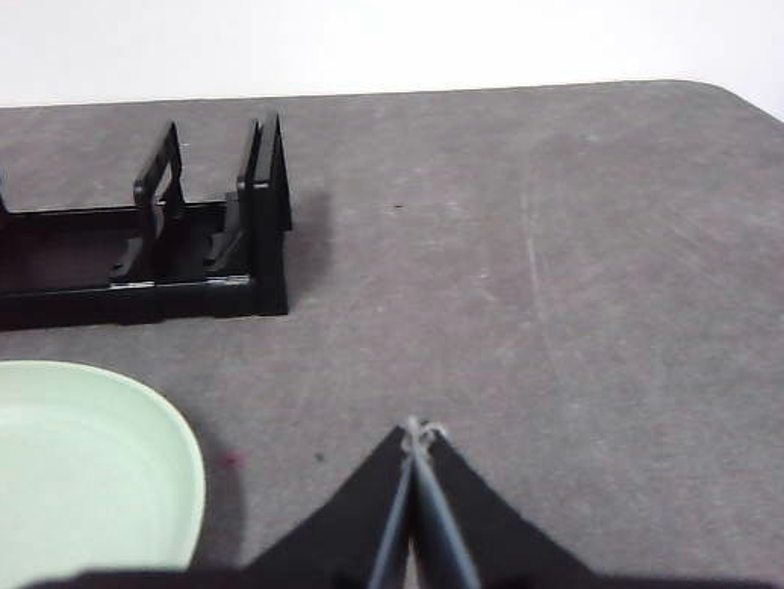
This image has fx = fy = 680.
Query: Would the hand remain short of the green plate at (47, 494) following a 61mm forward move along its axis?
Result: yep
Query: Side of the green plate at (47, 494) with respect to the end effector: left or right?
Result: left
